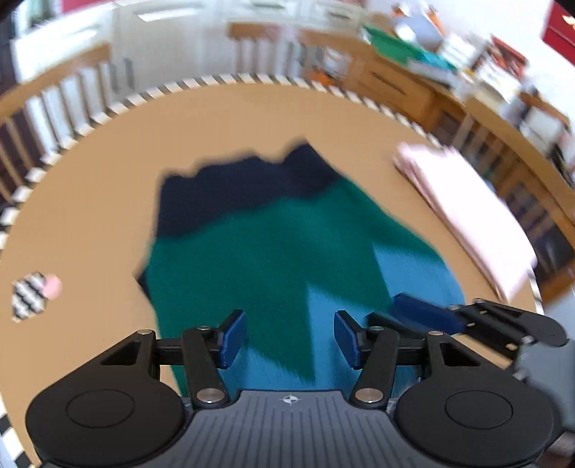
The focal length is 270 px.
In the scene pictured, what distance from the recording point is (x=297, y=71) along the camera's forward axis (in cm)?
118.5

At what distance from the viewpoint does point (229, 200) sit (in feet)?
0.988

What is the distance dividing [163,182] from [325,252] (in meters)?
0.209

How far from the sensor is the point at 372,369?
0.223 ft

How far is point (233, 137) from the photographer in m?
0.404

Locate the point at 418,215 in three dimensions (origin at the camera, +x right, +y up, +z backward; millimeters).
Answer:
(188, 29, -362)

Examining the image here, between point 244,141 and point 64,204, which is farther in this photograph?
point 244,141

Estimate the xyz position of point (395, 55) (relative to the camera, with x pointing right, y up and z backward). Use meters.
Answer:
(0.405, 0.688, -0.814)

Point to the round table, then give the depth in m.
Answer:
(89, 202), 0.284 m

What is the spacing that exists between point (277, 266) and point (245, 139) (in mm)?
240

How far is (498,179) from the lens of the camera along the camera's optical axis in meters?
0.652

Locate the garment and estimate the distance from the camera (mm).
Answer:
[273,253], 265 mm

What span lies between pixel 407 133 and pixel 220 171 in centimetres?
42.7

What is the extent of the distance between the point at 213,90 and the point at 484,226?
1.916ft

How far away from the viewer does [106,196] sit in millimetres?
293

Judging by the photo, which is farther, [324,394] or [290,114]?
[290,114]

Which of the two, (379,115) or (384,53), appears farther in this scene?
(384,53)

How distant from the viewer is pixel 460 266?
316 millimetres

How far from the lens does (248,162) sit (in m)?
0.354
